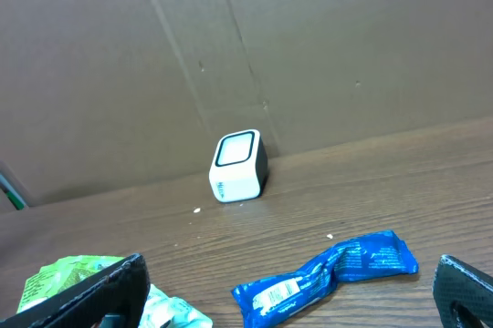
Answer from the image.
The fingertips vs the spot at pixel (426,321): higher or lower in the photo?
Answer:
Higher
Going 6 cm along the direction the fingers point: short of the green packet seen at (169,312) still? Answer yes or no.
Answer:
Yes
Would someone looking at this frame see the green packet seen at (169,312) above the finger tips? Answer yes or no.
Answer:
No
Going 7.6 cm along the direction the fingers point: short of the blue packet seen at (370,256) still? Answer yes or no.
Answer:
Yes
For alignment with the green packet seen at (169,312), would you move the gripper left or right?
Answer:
left
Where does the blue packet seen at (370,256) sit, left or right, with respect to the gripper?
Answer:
right
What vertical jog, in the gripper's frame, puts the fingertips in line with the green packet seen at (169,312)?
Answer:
17.4 cm down
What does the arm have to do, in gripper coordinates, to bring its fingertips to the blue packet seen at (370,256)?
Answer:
8.0 cm right / 13.9 cm down / 16.1 cm forward
